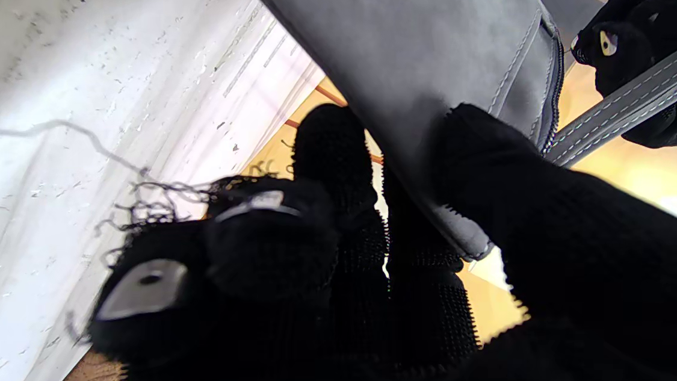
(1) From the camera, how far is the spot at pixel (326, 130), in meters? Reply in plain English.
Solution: Measured from the camera, the spot at pixel (326, 130) is 0.091 meters away.
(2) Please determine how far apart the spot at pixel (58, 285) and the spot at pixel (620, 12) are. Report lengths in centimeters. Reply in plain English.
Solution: Measured point to point, the spot at pixel (58, 285) and the spot at pixel (620, 12) are 43.1 centimeters apart.
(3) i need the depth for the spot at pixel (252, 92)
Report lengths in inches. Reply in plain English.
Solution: The spot at pixel (252, 92) sits 14.2 inches from the camera.
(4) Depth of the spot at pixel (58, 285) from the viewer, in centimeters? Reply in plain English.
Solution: The z-distance from the camera to the spot at pixel (58, 285) is 27.4 centimeters.
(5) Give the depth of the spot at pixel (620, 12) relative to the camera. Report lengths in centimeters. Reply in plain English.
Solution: From where the picture was taken, the spot at pixel (620, 12) is about 17.0 centimeters away.
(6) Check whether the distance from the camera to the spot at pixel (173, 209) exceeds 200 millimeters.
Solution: yep
